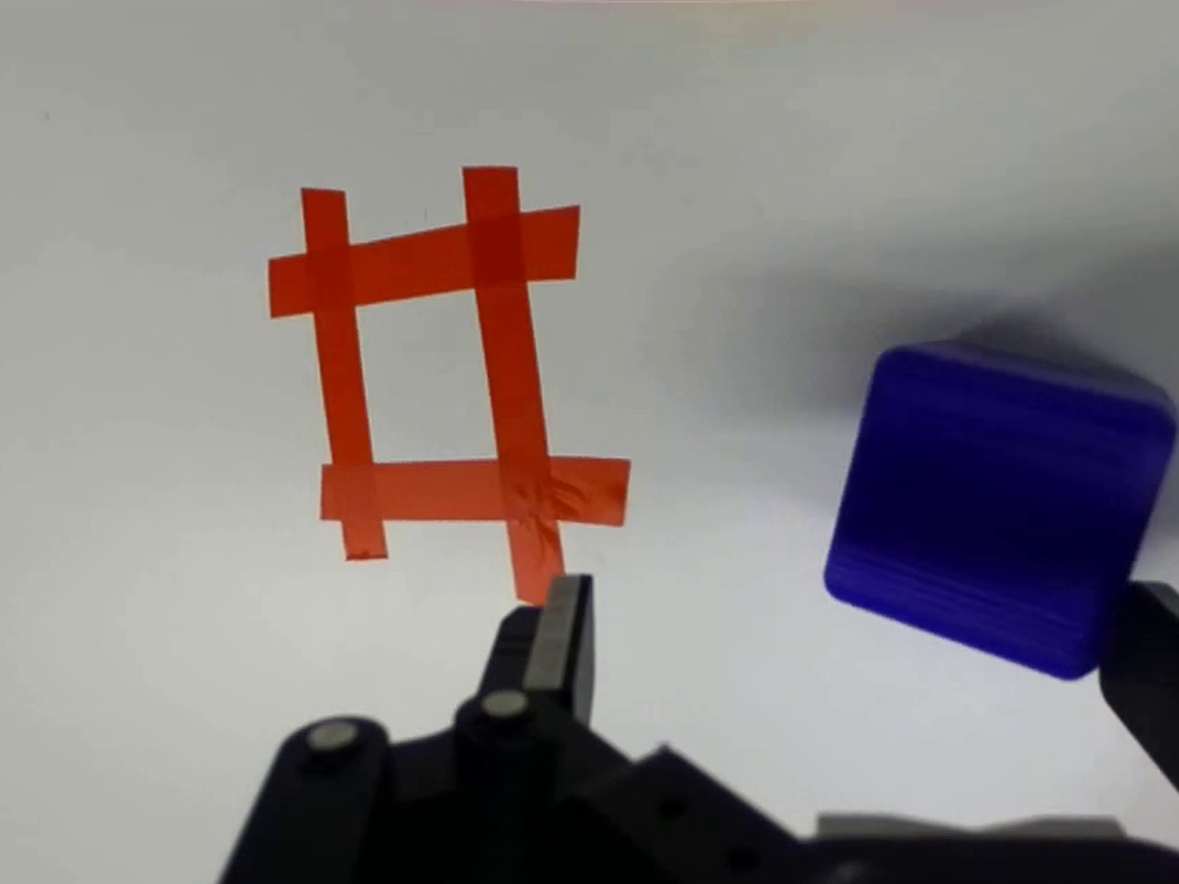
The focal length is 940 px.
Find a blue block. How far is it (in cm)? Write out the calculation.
Location: (1014, 444)
Endpoints: (856, 446), (1139, 540)
Apparent size = √((1139 - 856)² + (540 - 446)²) = 298 px
True size ≈ 4.9 cm
Distance = focal length × true size / apparent size = 940 × 4.9 / 298 = 15.5 cm
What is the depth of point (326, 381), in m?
0.300
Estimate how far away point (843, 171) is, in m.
0.213
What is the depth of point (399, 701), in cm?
30.8
